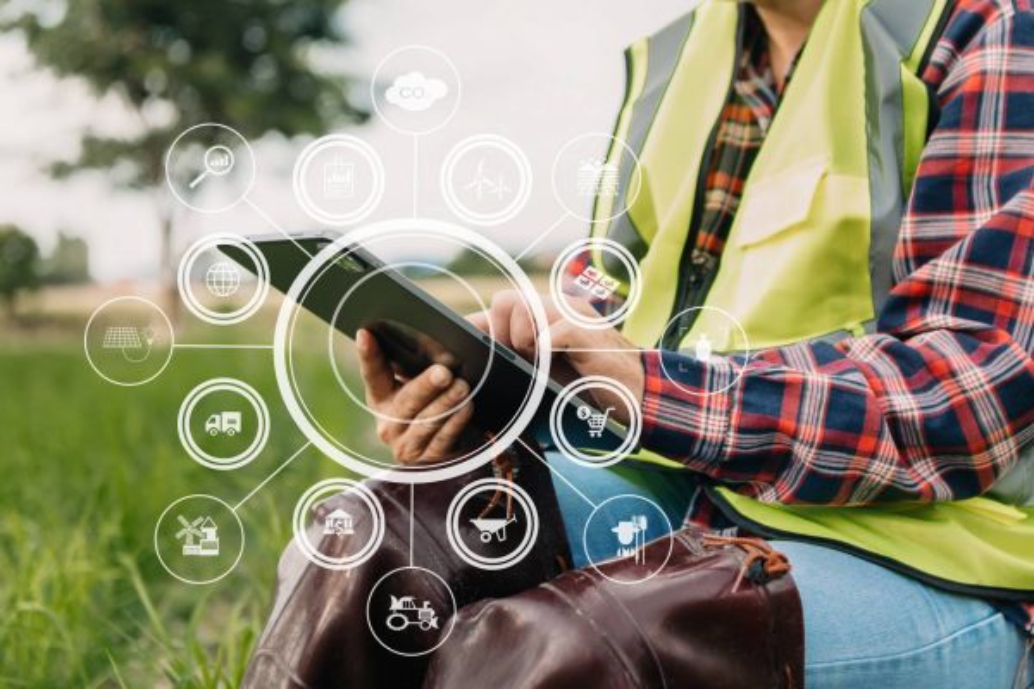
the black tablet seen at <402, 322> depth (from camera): 112.1 cm
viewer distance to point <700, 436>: 109.5 cm
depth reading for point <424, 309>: 107.8 cm
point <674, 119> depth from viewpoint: 129.5 cm
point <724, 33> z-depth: 131.2 cm
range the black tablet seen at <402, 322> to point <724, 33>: 34.5 cm
